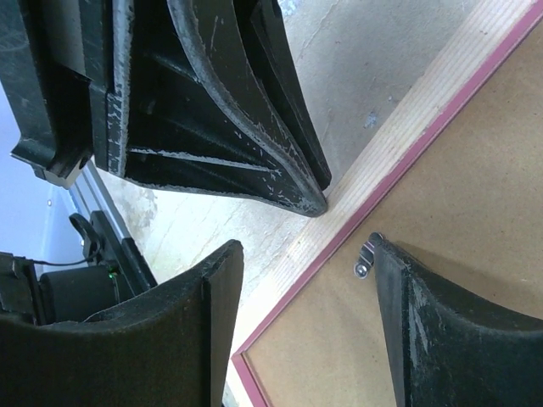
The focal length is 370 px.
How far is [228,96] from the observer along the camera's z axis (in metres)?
0.095

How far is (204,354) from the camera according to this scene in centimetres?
9.7

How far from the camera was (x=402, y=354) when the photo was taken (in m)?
0.100

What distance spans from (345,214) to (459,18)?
0.086 meters

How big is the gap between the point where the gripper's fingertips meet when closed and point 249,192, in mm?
32

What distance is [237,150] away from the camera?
0.434 ft

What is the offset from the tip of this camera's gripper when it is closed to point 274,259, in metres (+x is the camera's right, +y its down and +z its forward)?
(-0.013, 0.015, 0.068)

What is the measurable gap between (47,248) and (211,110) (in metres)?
0.636

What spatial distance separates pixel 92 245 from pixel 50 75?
0.357 m

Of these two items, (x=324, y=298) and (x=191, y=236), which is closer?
(x=324, y=298)

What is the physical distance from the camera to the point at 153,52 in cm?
9.3

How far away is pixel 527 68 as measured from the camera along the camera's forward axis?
0.368 feet

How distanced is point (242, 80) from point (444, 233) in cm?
9.4

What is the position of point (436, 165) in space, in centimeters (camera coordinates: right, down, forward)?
(6.4, -1.5, 13.8)

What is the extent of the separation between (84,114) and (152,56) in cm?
4.1

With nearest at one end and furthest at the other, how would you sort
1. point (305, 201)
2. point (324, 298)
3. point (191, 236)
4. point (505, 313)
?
point (505, 313), point (305, 201), point (324, 298), point (191, 236)

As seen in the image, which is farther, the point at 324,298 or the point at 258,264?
the point at 258,264

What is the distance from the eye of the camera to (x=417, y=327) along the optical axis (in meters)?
0.086

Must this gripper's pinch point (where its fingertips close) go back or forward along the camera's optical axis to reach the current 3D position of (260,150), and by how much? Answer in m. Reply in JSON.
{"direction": "back", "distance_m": 0.020}

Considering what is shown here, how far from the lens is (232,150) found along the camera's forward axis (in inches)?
5.20

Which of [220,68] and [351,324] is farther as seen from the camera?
[351,324]

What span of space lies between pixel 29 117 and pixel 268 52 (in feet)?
0.225

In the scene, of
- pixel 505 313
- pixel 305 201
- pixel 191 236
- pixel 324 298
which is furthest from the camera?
pixel 191 236

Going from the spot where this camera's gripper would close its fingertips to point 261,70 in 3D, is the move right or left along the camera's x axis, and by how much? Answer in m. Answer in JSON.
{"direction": "left", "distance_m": 0.018}

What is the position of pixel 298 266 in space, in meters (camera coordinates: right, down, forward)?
(0.013, 0.031, 0.180)

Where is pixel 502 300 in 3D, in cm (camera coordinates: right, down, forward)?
(8.1, 3.4, 12.0)

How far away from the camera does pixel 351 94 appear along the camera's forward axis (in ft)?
0.555
